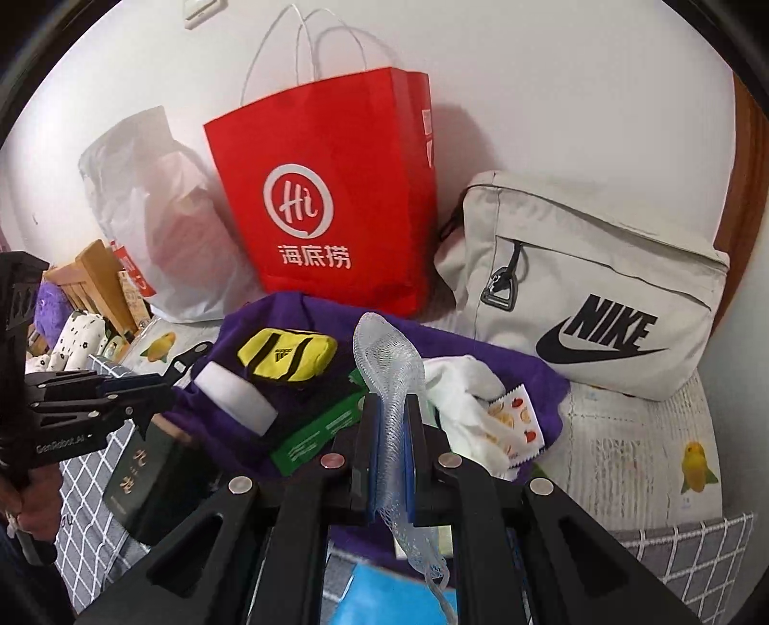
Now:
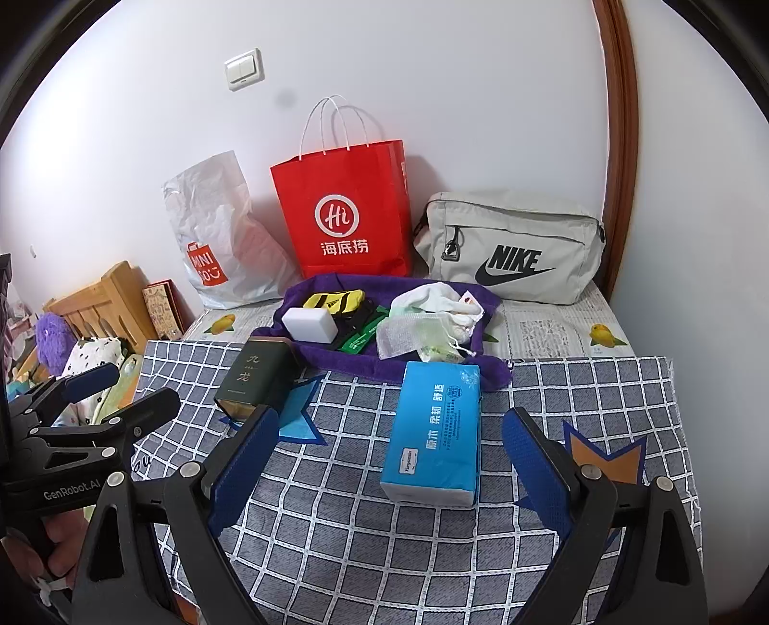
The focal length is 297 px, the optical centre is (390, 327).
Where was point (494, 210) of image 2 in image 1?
[593, 223]
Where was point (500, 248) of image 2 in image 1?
[594, 301]
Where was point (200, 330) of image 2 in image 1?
[139, 348]
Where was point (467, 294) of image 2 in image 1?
[519, 392]
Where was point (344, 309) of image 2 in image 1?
[293, 373]
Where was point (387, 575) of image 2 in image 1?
out of view
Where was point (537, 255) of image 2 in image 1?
[650, 324]
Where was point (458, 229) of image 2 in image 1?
[519, 247]
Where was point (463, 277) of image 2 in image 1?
[514, 340]
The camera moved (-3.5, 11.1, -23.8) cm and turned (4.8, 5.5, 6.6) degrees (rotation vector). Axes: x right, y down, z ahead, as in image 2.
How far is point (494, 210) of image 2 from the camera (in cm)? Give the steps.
Match in image 1: (593, 223)
Lens distortion: too large to triangulate
Estimated depth ≈ 46.8 cm
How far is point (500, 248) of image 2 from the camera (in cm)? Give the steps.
Match in image 1: (594, 301)
Lens distortion: too large to triangulate
Estimated depth ≈ 46.9 cm
